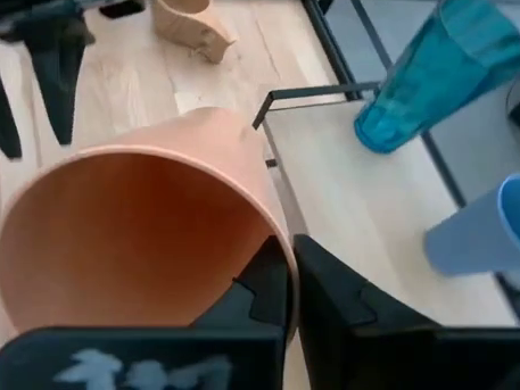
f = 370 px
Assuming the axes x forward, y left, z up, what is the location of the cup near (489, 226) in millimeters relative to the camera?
(304, -198, -33)
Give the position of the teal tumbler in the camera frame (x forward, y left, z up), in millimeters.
(291, -169, 104)
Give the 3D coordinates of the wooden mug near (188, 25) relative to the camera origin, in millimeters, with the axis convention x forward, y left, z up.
(553, 96, 244)
